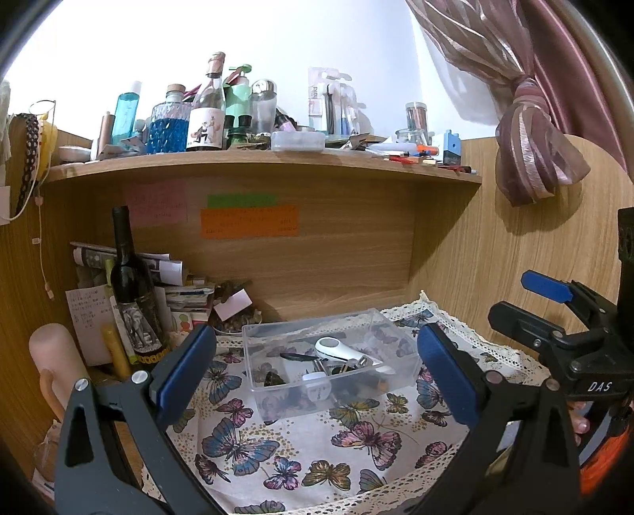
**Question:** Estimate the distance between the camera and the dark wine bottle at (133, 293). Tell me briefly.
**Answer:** Maybe 27.0 centimetres.

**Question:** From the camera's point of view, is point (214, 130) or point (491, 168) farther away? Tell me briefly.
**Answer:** I think point (491, 168).

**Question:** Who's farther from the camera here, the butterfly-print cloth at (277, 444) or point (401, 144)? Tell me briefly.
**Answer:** Point (401, 144) is farther.

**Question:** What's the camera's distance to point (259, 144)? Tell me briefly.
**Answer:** About 27.0 centimetres from the camera.

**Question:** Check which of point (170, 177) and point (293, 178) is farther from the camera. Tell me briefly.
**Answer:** Looks like point (293, 178).

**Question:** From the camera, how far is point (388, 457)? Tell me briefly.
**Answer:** That's 21.2 centimetres.

